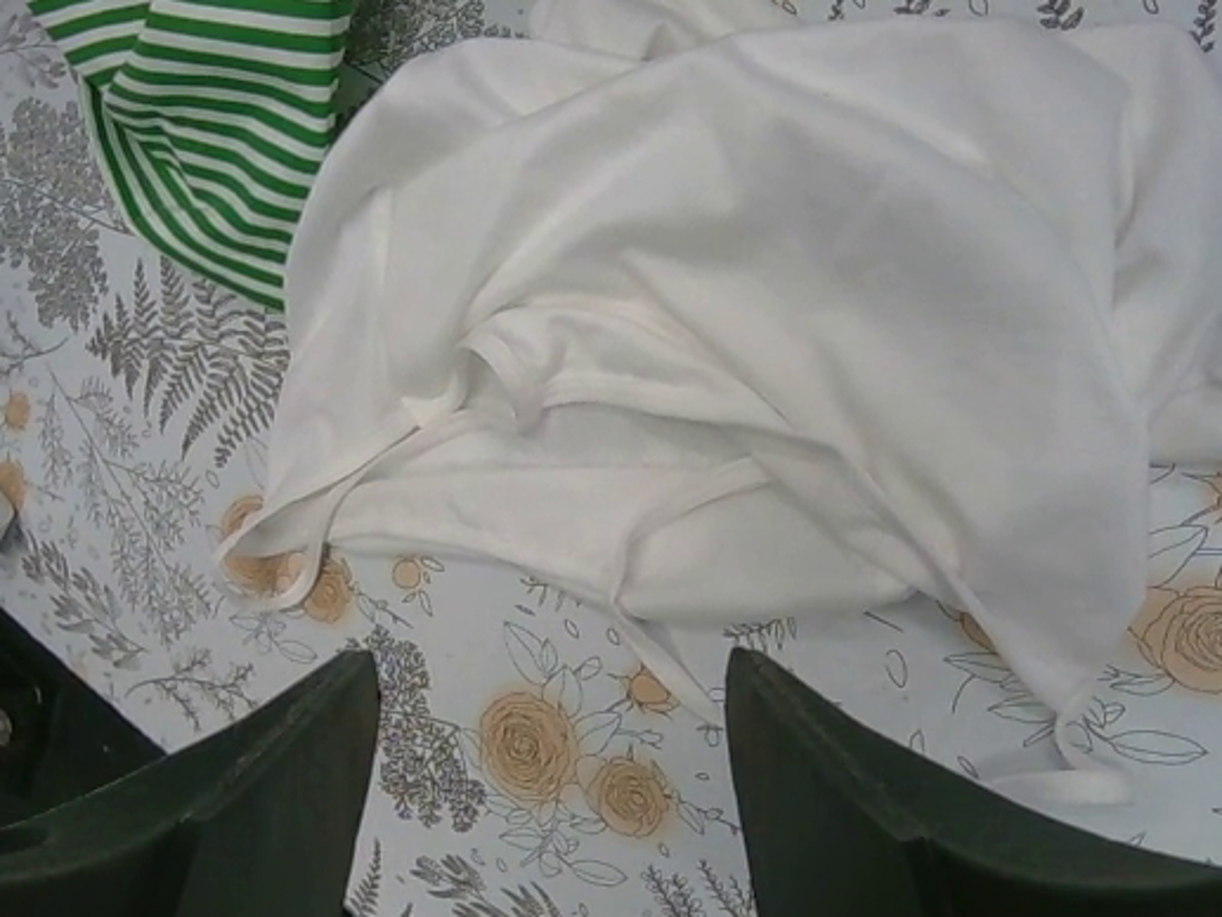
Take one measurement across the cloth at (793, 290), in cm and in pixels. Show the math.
Physical span ≈ 15.6 cm
Edge pixels: (754, 618), (825, 26)
Span in pixels = √((825 - 754)² + (618 - 26)²) = 596 px
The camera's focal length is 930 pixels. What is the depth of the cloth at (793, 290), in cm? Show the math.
Depth = focal length · physical span / span in pixels = 930 · 15.6 / 596 = 24.3 cm
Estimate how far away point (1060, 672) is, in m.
0.233
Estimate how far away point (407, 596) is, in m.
0.350
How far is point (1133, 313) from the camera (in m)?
0.207
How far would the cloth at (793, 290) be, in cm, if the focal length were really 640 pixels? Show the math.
Depth = focal length · physical span / span in pixels = 640 · 15.6 / 596 = 16.8 cm
